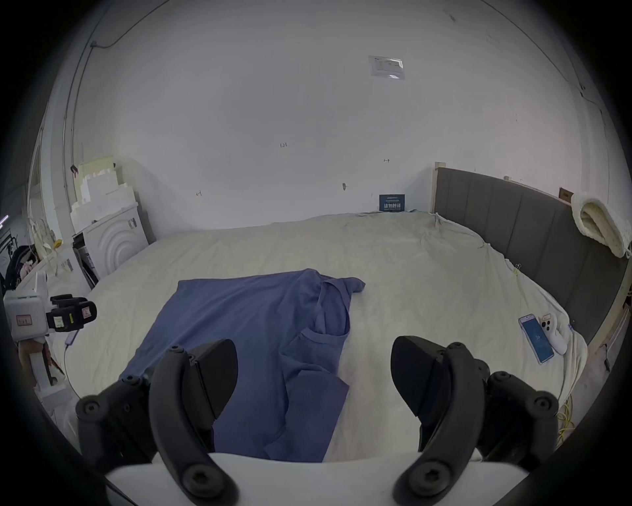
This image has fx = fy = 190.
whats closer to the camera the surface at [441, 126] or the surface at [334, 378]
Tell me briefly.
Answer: The surface at [334, 378].
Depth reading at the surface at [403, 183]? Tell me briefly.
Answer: I'd estimate 1065mm.
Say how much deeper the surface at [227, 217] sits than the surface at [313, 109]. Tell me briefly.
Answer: by 306mm
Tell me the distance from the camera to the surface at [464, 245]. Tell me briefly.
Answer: It's about 603mm away.
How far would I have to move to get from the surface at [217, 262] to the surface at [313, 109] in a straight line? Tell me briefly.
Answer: About 970mm apart.
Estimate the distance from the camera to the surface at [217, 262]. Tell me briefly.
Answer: Looks like 710mm.
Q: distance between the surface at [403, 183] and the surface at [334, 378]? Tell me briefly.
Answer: About 1160mm, straight-line.
